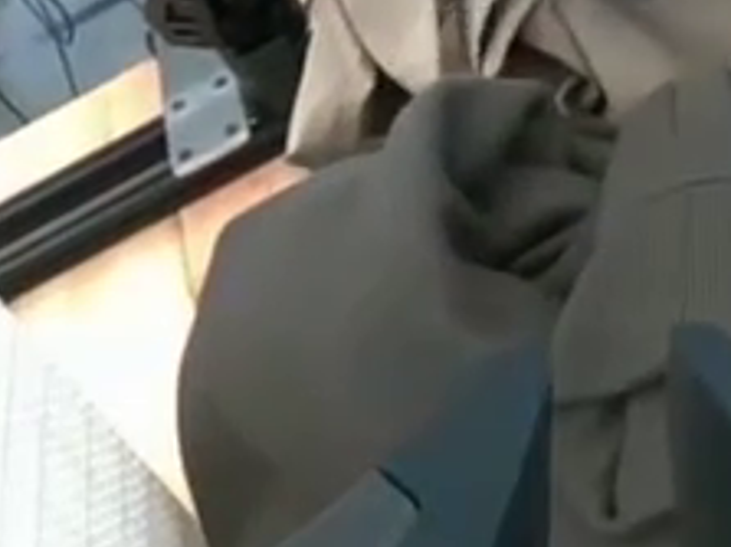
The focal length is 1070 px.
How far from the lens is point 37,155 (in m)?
0.710

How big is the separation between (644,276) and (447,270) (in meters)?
0.063

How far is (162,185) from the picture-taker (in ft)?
2.063

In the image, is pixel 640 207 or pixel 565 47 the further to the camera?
pixel 565 47

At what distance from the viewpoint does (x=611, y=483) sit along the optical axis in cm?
29.2

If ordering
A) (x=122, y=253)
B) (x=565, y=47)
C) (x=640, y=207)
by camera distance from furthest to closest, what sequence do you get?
(x=122, y=253)
(x=565, y=47)
(x=640, y=207)

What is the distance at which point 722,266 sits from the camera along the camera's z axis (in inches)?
11.44

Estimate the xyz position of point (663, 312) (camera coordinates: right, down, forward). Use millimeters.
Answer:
(83, 11, 289)

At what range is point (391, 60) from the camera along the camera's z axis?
18.54 inches

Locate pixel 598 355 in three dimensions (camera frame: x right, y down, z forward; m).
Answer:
(0.066, 0.023, 0.296)

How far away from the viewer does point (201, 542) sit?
44.3 centimetres

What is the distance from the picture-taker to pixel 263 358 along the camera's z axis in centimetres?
37.5

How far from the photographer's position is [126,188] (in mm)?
642

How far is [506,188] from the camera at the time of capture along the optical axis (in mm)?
371

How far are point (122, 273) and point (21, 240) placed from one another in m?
0.074

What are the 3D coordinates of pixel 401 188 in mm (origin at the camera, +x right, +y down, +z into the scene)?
(13, -29, 355)

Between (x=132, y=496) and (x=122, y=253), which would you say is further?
(x=122, y=253)

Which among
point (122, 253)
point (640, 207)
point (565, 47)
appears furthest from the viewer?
point (122, 253)

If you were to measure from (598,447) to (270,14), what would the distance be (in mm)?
356

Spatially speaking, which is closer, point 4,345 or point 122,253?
point 4,345

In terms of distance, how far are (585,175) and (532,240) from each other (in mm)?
39

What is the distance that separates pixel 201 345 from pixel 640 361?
184 millimetres

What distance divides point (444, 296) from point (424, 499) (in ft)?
0.854
